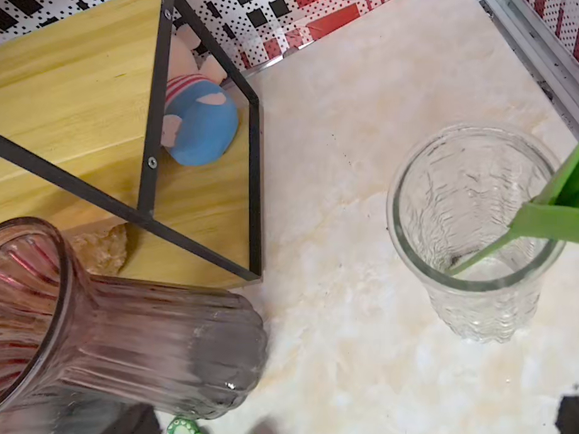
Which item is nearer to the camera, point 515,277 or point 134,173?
point 515,277

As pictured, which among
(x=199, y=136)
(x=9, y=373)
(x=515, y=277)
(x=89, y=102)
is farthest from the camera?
(x=199, y=136)

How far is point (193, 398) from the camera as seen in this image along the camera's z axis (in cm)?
34.6

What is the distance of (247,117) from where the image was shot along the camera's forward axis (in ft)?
1.64

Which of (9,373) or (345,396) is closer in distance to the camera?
(9,373)

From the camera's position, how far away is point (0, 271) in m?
0.28

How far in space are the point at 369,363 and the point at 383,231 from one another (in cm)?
11.1

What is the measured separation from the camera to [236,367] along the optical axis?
36.0 cm

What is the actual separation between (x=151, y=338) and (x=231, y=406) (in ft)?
0.41

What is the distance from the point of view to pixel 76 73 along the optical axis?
0.36 meters

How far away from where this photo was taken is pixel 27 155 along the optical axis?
22.2 cm

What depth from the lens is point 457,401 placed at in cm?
32.2

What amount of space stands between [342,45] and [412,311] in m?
0.31

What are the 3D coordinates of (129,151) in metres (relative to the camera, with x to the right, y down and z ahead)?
(-0.105, -0.042, 0.306)

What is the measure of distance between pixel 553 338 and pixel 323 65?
363 millimetres

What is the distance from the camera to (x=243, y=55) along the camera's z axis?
569mm

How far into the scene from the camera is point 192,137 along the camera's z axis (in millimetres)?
446

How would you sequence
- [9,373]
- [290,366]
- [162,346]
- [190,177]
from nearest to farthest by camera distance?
1. [9,373]
2. [162,346]
3. [290,366]
4. [190,177]

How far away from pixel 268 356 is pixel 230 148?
0.22 meters

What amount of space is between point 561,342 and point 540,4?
0.36 m

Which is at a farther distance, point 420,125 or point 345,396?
point 420,125

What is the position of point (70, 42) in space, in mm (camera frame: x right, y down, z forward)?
(-181, -139, 385)

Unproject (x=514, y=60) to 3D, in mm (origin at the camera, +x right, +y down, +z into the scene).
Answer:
(232, -150, 396)
